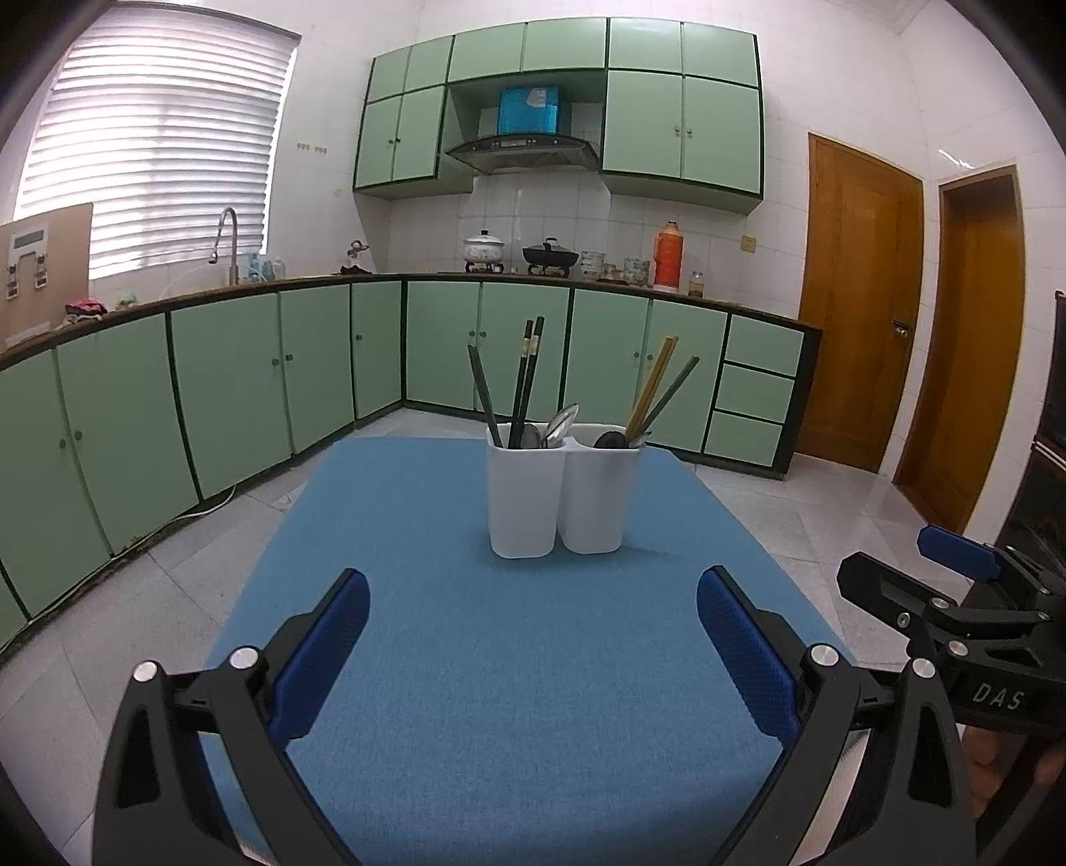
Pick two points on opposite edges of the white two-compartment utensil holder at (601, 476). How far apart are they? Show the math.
Real size ≈ 7.1 cm
Edges: (562, 485), (632, 493)
Apparent size = √((632 − 562)² + (493 − 485)²) = 70 px
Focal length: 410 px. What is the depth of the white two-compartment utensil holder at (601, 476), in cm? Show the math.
Distance from the camera = focal length × real size / apparent size = 410 × 7.1 / 70 = 41.6 cm
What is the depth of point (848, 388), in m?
1.95
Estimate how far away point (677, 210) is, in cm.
192.2
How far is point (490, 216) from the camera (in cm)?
226.3
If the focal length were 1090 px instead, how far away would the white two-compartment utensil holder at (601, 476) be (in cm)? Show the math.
Distance from the camera = focal length × real size / apparent size = 1090 × 7.1 / 70 = 110.6 cm
